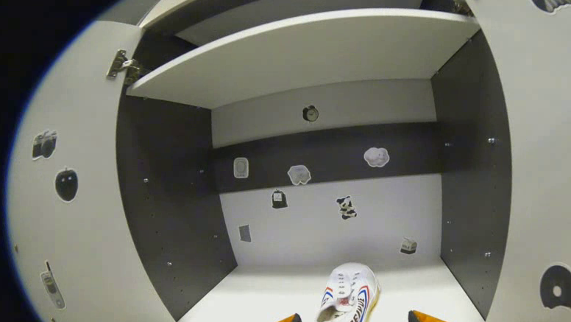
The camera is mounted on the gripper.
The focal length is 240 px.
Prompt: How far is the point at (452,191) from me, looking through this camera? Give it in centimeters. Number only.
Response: 34.2

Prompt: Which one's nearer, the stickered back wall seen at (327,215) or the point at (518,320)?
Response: point at (518,320)

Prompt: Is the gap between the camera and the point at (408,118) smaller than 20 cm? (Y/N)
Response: N

